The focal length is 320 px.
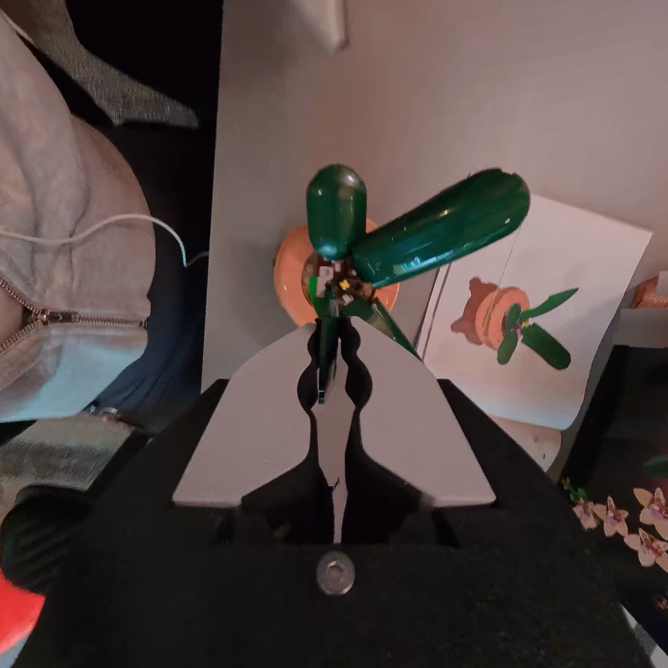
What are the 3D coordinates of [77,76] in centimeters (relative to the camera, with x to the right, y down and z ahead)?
(-63.3, -63.2, 83.9)

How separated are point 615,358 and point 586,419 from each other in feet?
0.218

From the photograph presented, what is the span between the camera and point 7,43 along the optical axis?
0.189 meters

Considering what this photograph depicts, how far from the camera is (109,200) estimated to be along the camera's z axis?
0.881ft

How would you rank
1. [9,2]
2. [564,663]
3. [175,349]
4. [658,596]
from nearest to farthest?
[564,663]
[658,596]
[175,349]
[9,2]

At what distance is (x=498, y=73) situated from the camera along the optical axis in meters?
0.252

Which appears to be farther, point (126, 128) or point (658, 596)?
point (126, 128)

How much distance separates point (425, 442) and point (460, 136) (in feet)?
0.885

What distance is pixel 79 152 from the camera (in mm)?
231

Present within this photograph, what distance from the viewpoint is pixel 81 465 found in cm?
104.8

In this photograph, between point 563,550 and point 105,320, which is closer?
point 563,550

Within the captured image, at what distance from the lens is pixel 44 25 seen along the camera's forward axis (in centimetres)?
81.6

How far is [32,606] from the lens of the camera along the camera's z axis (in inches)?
36.34

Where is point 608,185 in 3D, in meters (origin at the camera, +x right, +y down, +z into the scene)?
(0.231, -0.124, 0.275)

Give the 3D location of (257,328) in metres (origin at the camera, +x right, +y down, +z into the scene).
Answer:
(-0.067, -0.003, 0.282)

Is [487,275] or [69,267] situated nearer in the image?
[69,267]

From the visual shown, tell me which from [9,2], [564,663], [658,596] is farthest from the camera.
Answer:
[9,2]

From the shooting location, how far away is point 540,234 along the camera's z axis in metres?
0.280

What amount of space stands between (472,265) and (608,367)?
0.579 feet

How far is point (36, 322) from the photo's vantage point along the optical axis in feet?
0.716

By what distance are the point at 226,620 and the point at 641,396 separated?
36.4cm

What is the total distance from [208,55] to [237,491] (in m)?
0.336

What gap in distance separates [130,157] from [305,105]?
0.657 ft
